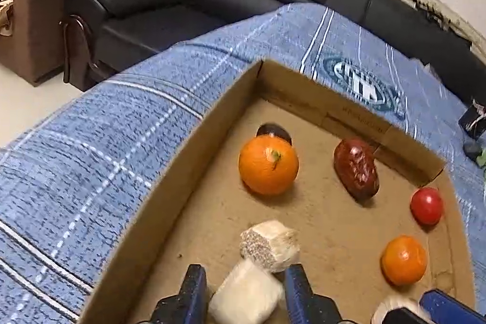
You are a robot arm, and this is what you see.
1. After trading the spots of the red fruit seen at [427, 205] and the small orange seen at [267, 157], which way would the red fruit seen at [427, 205] have moved in the picture, left or right?
Left
2. If a line-scan sensor read this frame column by column starting from the right edge, which would it capture first, the red fruit seen at [427, 205] or the small orange seen at [267, 157]?
The red fruit
